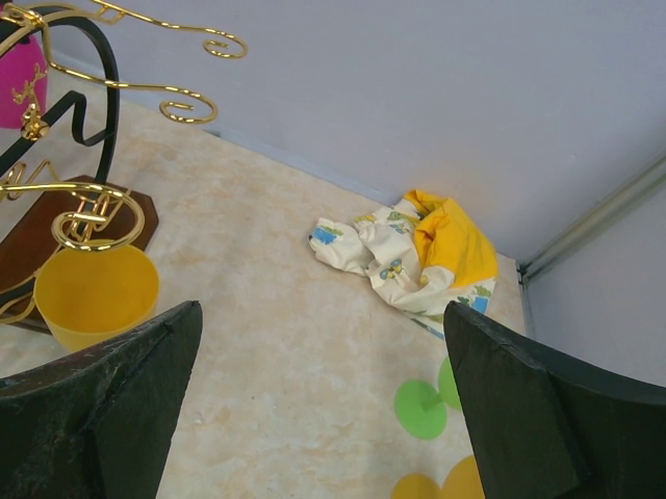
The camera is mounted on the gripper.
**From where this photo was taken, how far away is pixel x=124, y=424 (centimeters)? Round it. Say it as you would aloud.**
Nine centimetres

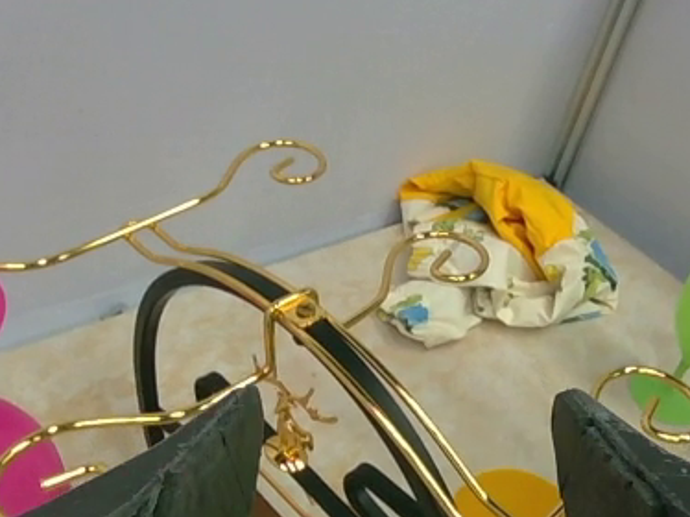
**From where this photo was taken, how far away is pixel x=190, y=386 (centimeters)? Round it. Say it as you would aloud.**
Sixty-two centimetres

